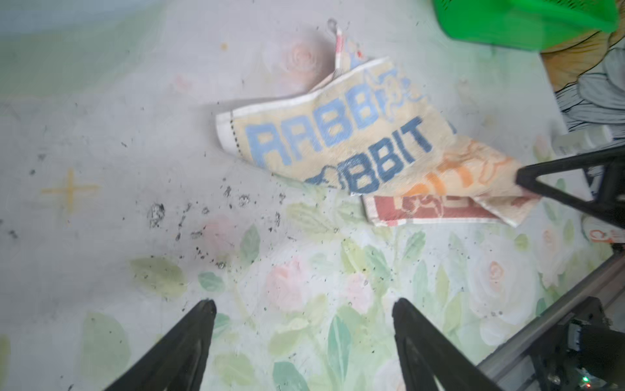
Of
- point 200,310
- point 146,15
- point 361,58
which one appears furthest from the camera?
point 361,58

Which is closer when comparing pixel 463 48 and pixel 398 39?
pixel 398 39

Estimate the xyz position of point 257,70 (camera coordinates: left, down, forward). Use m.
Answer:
(0.050, -0.118, 0.236)

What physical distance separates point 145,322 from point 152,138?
137 mm

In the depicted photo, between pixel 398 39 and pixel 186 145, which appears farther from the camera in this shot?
pixel 398 39

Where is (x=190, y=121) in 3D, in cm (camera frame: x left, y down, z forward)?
(10.5, -5.8, 20.3)

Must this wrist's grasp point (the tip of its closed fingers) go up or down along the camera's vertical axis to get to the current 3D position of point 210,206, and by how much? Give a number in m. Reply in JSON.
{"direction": "up", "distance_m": 0.036}

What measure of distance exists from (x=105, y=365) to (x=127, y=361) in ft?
0.04

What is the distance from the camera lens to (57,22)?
181 mm

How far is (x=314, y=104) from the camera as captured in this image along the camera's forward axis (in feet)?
0.78

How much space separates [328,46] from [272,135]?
0.14 meters

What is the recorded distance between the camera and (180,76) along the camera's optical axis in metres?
0.21

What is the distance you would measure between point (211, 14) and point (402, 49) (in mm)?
259

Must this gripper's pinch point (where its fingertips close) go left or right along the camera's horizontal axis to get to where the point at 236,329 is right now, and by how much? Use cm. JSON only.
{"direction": "left", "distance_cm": 5.7}

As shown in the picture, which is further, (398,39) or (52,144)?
(398,39)

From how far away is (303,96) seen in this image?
236mm

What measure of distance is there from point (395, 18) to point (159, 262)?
416 millimetres

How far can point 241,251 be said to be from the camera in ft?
0.65

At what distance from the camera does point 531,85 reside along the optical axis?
0.43m

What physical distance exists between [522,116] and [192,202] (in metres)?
0.56

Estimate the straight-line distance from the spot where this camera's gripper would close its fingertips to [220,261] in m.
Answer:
0.12

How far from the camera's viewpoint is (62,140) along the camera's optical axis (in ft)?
0.55

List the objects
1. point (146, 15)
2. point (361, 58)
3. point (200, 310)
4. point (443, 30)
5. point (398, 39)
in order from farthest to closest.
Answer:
point (443, 30)
point (398, 39)
point (361, 58)
point (146, 15)
point (200, 310)

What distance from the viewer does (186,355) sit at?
0.07 metres

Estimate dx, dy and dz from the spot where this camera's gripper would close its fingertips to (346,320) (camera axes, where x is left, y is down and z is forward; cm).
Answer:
(-4.3, 7.3, 12.5)

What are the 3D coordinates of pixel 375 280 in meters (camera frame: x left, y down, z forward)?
(-0.077, 0.094, 0.238)

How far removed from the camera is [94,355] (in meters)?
0.15
